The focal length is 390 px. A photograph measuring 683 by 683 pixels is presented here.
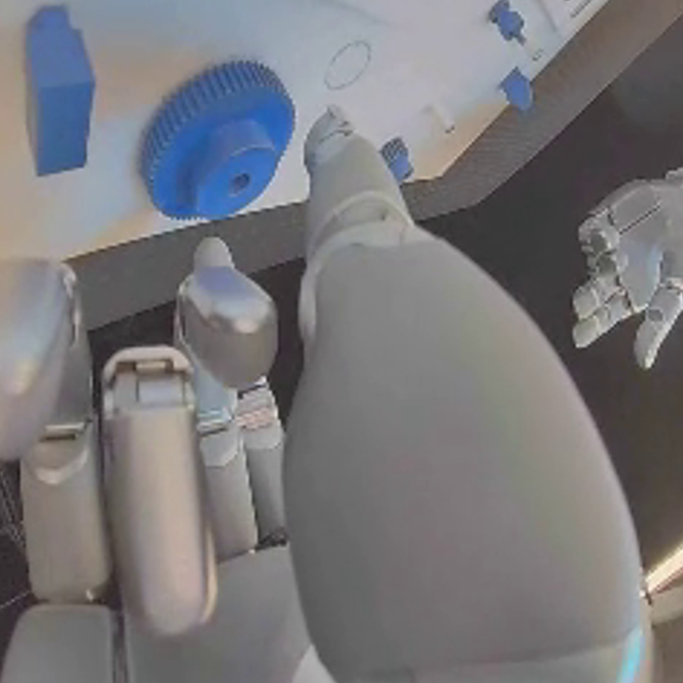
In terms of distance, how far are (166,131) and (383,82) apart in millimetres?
119

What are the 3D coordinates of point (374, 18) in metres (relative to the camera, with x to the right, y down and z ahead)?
(0.014, -0.101, 0.131)

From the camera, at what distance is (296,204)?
247 mm

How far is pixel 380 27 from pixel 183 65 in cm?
8.4

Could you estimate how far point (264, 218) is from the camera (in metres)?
0.236

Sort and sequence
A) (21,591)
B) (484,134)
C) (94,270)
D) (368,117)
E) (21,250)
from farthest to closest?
(21,591) > (484,134) > (368,117) > (94,270) > (21,250)

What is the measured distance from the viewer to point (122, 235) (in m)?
0.151

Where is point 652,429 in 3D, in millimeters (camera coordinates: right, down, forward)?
(878, 211, 895)

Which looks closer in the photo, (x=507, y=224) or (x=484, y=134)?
(x=484, y=134)

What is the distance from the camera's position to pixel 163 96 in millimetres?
104

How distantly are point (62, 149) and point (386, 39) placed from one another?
0.452 ft

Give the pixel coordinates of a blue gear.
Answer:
(215,146)

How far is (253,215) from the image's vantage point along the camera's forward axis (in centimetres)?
22.0

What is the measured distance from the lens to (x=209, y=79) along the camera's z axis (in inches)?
4.21

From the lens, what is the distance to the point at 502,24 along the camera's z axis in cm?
17.3

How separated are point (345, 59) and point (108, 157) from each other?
0.099m

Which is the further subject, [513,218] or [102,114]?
[513,218]

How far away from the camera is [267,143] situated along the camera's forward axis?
5.05 inches
